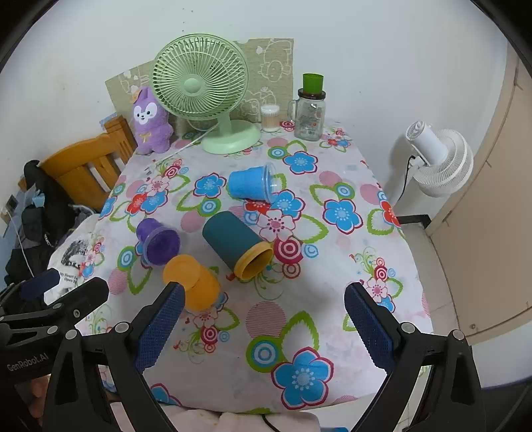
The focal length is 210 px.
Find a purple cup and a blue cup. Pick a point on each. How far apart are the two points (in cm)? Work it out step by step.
Purple cup: at (159, 239), depth ≈ 30.6 cm
Blue cup: at (255, 183), depth ≈ 35.9 cm
Gap across the image ≈ 18.5 cm
Depth gap = 35.9 - 30.6 = 5.3 cm
Distance = √(gap across the image² + depth gap²) = √(18.5² + 5.3²) = 19.2 cm
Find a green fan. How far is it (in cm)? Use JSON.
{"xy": [200, 72], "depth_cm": 29.4}
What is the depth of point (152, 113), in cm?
46.1
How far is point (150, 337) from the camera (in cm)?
6.8
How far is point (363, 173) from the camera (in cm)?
44.6
